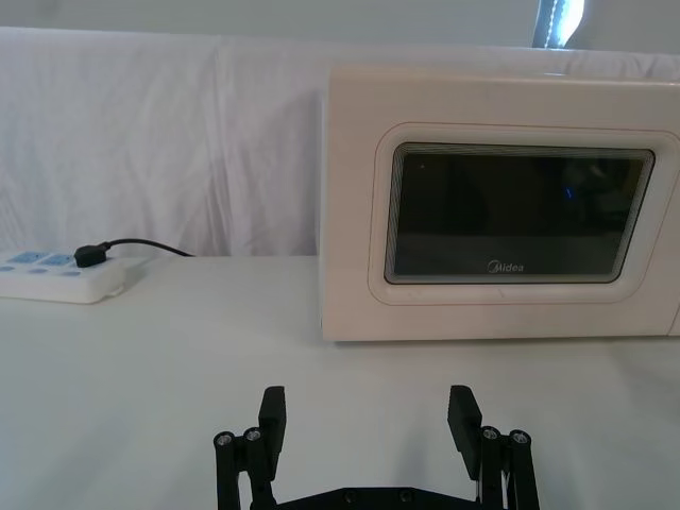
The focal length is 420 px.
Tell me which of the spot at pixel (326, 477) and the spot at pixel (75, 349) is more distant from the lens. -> the spot at pixel (75, 349)
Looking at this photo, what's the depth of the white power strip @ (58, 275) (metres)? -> 0.468 metres
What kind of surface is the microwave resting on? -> A smooth white tabletop
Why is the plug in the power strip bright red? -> The plug in the power strip is actually black, not red.
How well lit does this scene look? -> Rather dim, with soft shadows
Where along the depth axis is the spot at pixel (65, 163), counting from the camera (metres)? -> 0.611 metres
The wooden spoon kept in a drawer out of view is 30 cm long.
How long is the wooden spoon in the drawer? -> The wooden spoon is 30 cm long.
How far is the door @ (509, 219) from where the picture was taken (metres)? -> 0.368 metres
